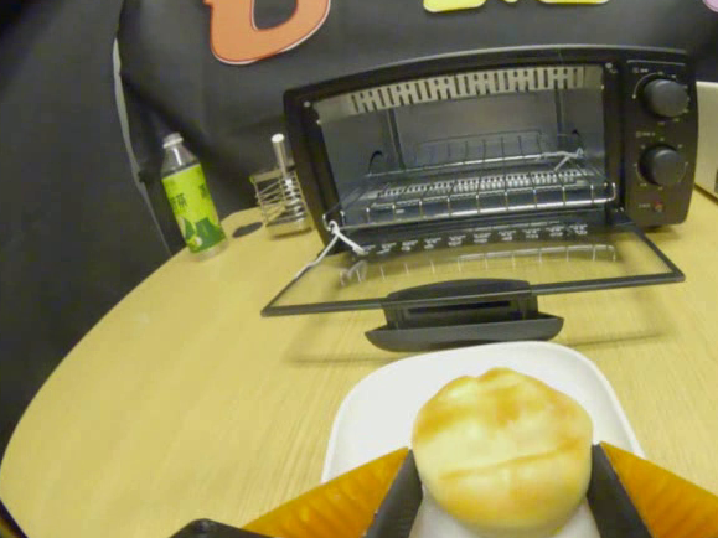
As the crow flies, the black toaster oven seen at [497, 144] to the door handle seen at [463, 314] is 37.1 cm.
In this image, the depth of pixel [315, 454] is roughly 18.8 cm.
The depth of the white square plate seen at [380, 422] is 18.6 cm.
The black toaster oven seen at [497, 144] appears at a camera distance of 48.6 cm.
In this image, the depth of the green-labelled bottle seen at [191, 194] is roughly 52.8 cm.
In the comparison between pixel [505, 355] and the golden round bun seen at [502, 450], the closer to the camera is the golden round bun seen at [502, 450].
